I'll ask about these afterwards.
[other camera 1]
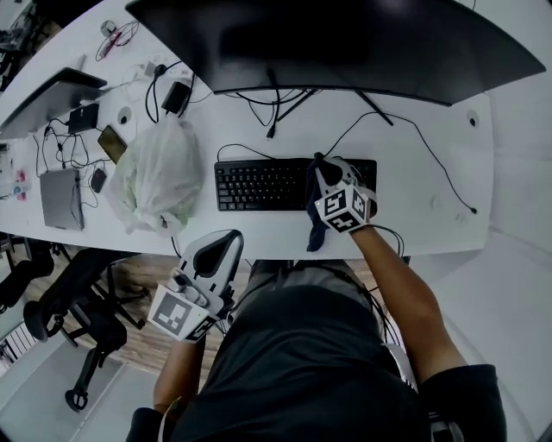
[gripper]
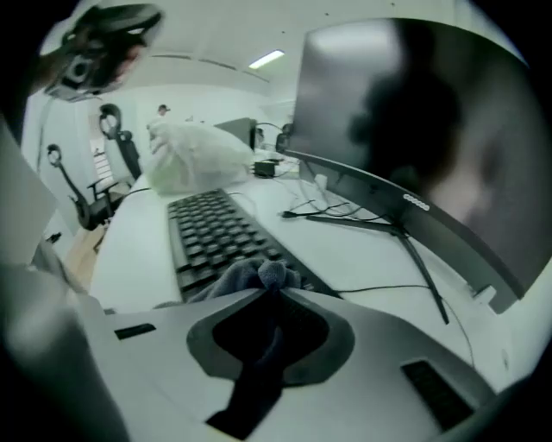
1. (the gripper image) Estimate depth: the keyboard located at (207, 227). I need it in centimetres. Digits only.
18.0
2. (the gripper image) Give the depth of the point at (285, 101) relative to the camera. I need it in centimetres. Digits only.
306.2
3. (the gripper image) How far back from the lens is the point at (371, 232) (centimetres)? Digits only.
24.5
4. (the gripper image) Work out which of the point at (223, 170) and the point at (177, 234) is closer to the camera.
point at (177, 234)
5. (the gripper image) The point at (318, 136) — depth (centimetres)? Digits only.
24.5
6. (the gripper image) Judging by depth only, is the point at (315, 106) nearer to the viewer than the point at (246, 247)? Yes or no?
No.
